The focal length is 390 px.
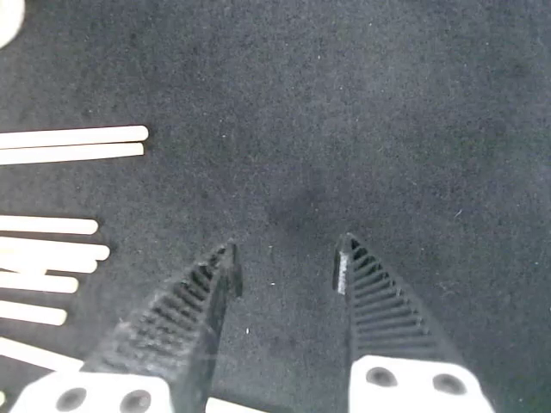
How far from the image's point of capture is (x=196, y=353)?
0.090 m

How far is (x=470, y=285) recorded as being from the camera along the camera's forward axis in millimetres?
165

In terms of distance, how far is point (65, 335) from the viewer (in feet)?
0.525

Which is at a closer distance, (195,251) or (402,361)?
(402,361)

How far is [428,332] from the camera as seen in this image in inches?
3.43

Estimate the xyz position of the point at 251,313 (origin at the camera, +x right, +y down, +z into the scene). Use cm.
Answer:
(-0.8, 4.7, 16.2)

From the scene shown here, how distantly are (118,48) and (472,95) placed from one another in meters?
0.146

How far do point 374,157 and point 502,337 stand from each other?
0.093m

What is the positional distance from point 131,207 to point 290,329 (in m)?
0.083

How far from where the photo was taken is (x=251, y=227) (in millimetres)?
162

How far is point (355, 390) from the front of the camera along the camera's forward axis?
71mm

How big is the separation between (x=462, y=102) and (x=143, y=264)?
0.484 ft

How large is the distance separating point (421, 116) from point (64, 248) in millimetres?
156

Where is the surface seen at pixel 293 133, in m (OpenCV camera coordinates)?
(0.009, -0.028, 0.161)

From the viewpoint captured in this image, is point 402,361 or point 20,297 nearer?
point 402,361

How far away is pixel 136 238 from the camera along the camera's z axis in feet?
0.526

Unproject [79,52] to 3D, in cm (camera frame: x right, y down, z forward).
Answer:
(-7.7, -6.0, 15.9)

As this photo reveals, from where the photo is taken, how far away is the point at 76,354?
0.160 m

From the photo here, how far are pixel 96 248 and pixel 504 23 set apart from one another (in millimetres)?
191

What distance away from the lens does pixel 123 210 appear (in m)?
0.160

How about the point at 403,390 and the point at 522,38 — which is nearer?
the point at 403,390
